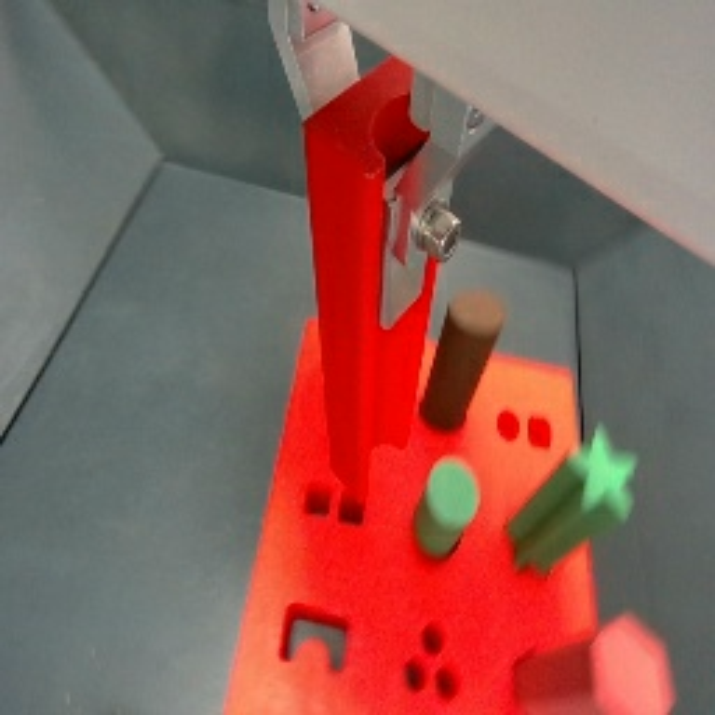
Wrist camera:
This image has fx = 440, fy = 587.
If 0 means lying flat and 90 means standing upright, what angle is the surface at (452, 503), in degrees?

1 degree.

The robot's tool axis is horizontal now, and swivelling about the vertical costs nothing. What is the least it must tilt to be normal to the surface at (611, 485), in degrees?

88 degrees.

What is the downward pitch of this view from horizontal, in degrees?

57 degrees.

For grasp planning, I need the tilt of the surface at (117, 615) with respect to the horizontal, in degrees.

0 degrees.

